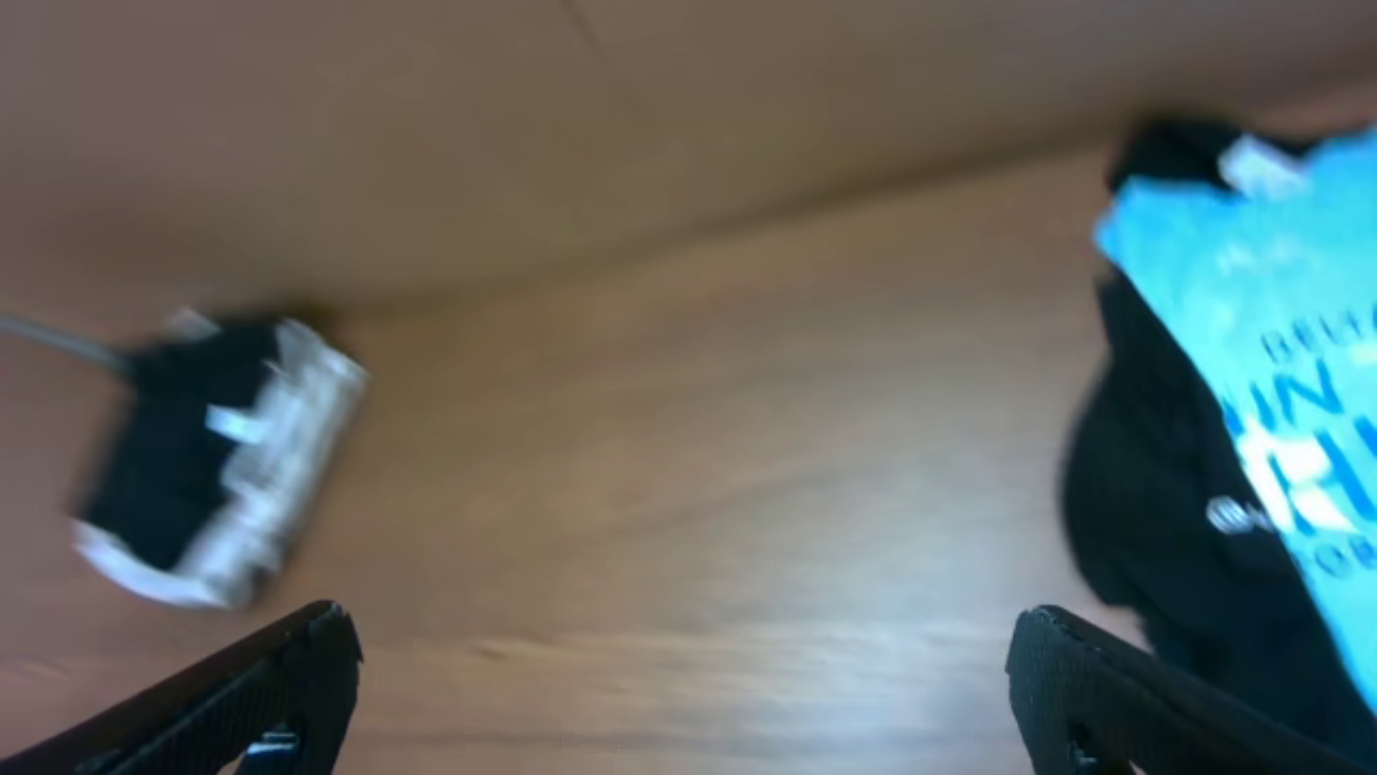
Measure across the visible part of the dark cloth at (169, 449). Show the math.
Physical span: about 22.8 cm
Edges: (133, 553), (210, 336)
Span in the image = sqrt((210 - 133)^2 + (553 - 336)^2) = 230 px
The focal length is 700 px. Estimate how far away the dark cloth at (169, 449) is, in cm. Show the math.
Distance = focal length * physical span / span in the image = 700 * 22.8 / 230 = 69.4 cm
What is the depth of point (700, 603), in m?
0.56
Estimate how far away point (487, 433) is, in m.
0.70
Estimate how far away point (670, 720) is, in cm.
53.2
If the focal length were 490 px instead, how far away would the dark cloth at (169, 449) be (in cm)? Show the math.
Distance = focal length * physical span / span in the image = 490 * 22.8 / 230 = 48.6 cm
